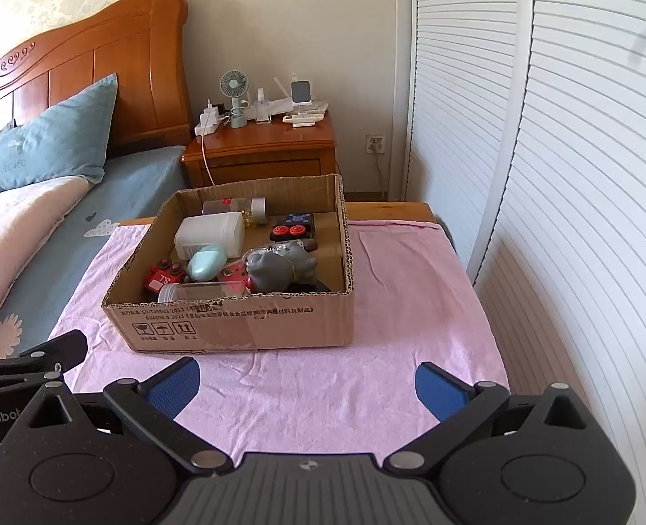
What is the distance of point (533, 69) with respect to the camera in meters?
0.407

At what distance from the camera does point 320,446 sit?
0.254 meters

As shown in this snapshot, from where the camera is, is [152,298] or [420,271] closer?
[152,298]

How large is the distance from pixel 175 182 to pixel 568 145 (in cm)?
98.7

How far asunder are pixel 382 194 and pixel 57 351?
150.2 centimetres

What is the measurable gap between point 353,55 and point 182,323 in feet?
3.985

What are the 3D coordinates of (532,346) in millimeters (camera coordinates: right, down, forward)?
(375, 143, 500)

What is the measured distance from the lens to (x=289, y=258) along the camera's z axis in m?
0.337

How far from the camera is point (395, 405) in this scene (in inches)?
11.06

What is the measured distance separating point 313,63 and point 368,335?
3.784 ft

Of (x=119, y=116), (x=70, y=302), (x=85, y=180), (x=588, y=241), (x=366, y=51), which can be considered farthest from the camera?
(x=366, y=51)

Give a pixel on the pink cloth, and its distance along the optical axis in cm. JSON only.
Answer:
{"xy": [365, 381], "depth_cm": 30.3}

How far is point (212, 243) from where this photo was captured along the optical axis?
39.9 cm

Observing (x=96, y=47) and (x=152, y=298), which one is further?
(x=96, y=47)

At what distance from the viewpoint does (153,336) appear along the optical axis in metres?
0.308

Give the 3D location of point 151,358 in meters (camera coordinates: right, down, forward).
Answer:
(-0.188, 0.104, 0.323)

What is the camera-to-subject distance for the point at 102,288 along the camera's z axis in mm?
412

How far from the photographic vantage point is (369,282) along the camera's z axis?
405 mm
